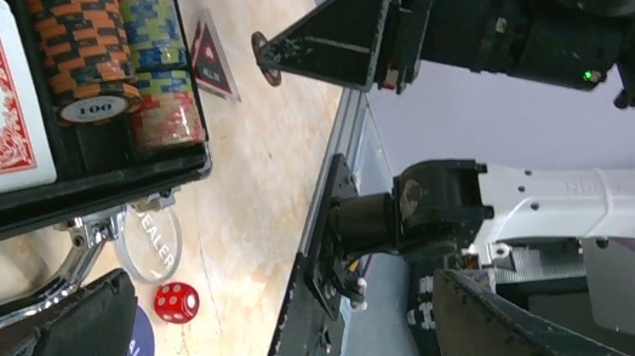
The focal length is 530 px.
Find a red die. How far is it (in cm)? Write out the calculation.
Pixel: (176, 304)
Edges: (154, 303), (199, 303)
Size in pixels = 199 − 154 = 45 px
Real size ≈ 2.4 cm
Distance = focal length × real size / size in pixels = 530 × 2.4 / 45 = 28.3 cm
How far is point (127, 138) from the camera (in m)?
0.24
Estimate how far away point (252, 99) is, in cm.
43.5
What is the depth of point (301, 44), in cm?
32.8
